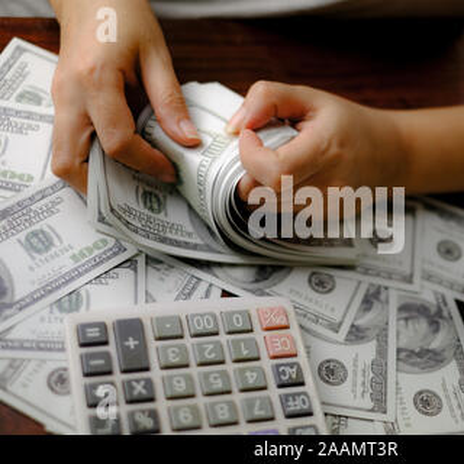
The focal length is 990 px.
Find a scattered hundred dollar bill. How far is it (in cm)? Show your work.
Position in the image: (437, 370)
Edge pixels: (413, 293), (454, 432)
Span in pixels = √((454 − 413)² + (432 − 293)²) = 145 px
Actual span ≈ 9.9 cm
Distance = focal length × actual span / span in pixels = 990 × 9.9 / 145 = 67.6 cm
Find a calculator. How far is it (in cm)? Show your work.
Position in the image: (193, 370)
Edge pixels: (68, 361), (309, 373)
Span in pixels = √((309 − 68)² + (373 − 361)²) = 241 px
Actual span ≈ 14.7 cm
Distance = focal length × actual span / span in pixels = 990 × 14.7 / 241 = 60.4 cm
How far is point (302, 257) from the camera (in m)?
0.699
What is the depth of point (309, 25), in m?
0.851
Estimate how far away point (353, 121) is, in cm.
71.8
